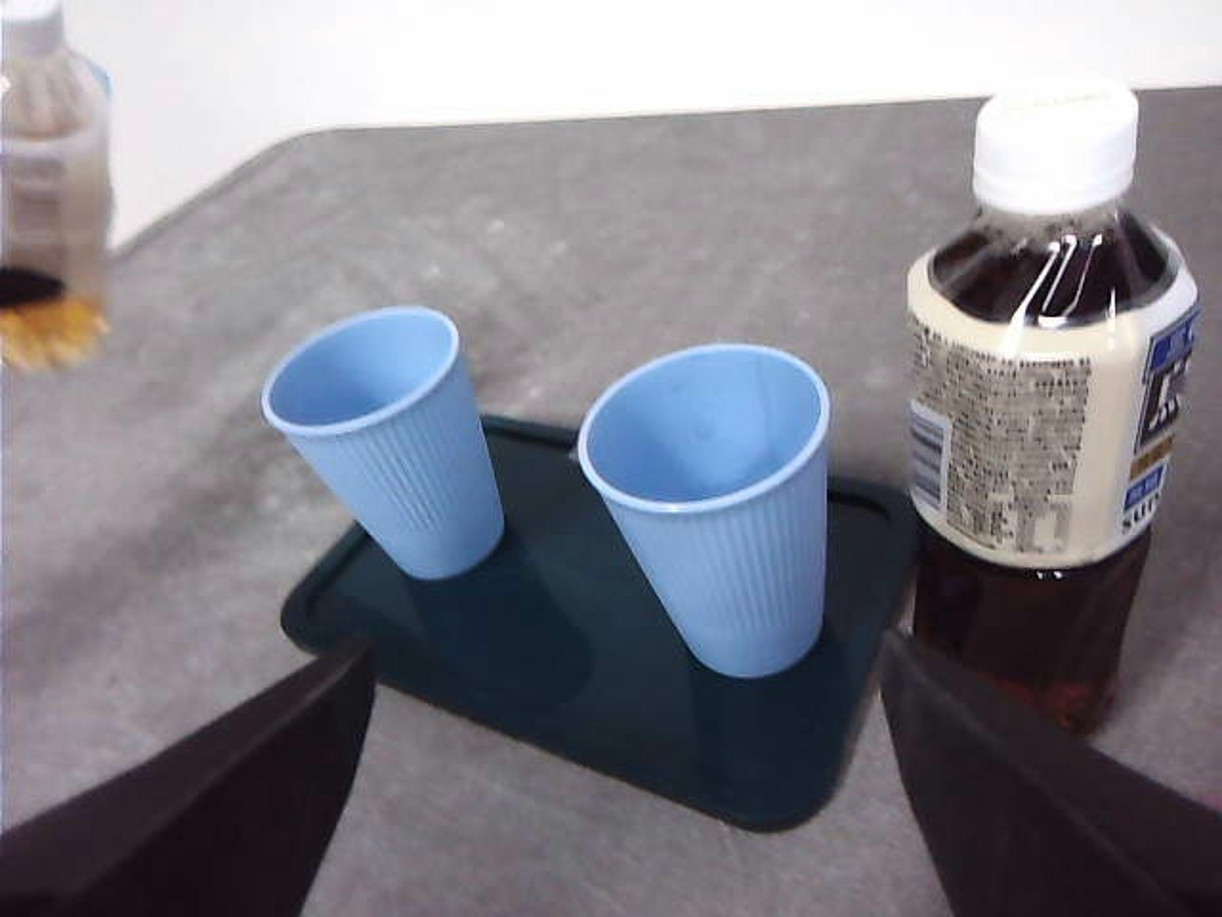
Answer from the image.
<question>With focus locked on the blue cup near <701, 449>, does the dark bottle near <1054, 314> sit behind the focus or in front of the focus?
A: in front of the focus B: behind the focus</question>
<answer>A</answer>
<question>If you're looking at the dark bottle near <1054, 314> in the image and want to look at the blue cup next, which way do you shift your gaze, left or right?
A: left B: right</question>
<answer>A</answer>
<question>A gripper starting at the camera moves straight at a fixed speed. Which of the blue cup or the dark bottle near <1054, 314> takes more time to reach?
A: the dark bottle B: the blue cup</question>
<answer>B</answer>
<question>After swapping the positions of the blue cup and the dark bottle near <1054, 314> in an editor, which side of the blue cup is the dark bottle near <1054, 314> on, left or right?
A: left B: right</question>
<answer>A</answer>
